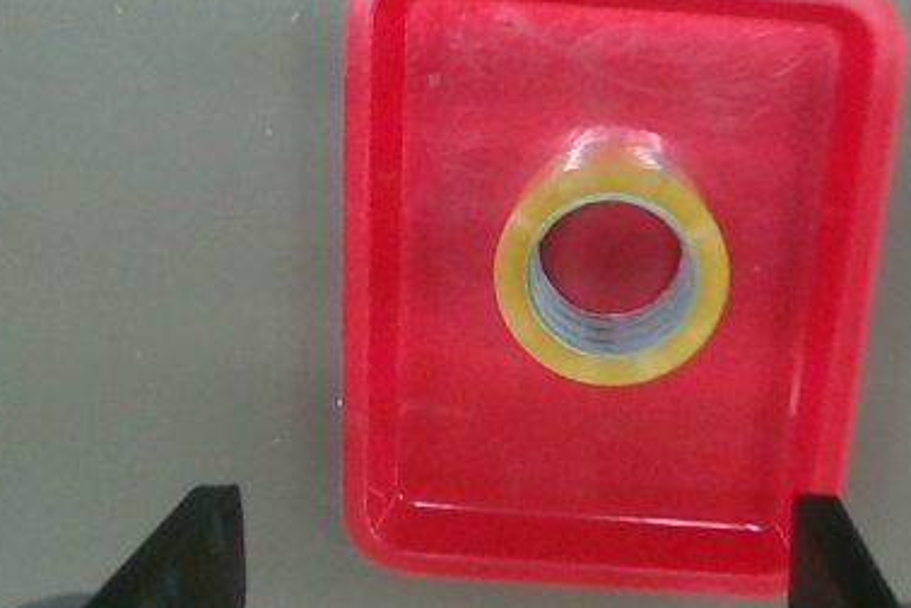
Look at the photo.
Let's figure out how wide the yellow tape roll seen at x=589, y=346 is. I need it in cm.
About 11.2 centimetres.
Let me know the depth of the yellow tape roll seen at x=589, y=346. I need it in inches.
About 18.2 inches.
